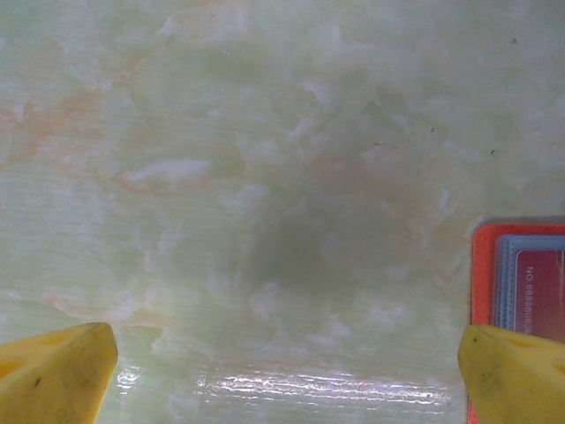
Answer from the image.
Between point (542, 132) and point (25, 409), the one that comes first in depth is point (25, 409).
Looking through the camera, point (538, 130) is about 5.8 in away.
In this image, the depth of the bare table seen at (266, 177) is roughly 5.4 in.
